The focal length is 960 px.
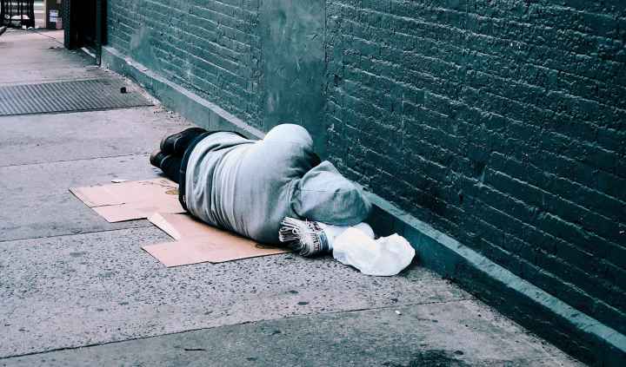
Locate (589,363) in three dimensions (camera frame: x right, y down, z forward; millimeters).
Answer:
(1208, 789, 4176)

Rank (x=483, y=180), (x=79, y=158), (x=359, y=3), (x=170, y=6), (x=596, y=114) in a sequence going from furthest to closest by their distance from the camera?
(x=170, y=6), (x=79, y=158), (x=359, y=3), (x=483, y=180), (x=596, y=114)

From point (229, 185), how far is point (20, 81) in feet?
19.9

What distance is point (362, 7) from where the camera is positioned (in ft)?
19.4

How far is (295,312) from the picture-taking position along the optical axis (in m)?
4.74

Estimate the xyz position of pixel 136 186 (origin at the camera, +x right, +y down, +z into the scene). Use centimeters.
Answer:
(-126, 2, 686)

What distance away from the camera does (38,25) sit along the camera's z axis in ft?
54.5

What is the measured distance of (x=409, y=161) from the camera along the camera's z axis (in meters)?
5.56

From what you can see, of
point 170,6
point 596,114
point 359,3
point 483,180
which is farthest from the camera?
point 170,6

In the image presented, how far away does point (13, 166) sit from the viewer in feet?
24.5

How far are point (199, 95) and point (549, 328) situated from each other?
5396mm

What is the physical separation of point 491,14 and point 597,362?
175 cm

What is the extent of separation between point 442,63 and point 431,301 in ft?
4.19

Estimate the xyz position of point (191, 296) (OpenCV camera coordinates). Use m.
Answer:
(-0.62, 0.58, 4.93)

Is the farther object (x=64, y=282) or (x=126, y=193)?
(x=126, y=193)

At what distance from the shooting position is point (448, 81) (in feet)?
16.8

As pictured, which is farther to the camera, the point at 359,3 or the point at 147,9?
the point at 147,9

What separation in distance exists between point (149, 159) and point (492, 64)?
3.73m

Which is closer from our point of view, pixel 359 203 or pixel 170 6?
pixel 359 203

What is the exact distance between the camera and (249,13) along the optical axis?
7.73m

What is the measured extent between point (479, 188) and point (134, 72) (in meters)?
6.75

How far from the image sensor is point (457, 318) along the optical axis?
471 cm

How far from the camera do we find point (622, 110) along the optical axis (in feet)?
12.9
